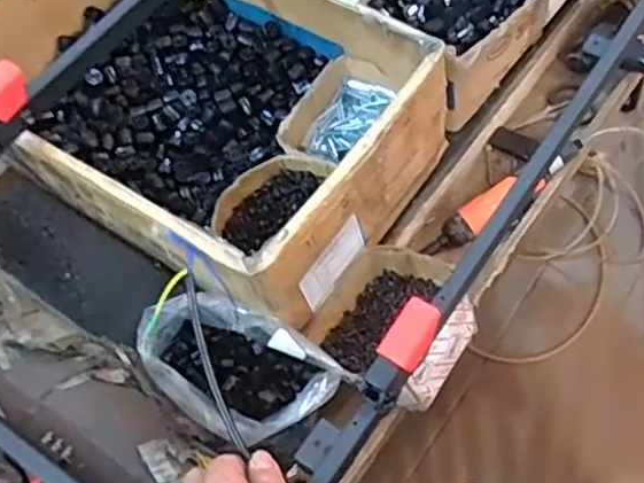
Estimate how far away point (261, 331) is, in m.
0.70
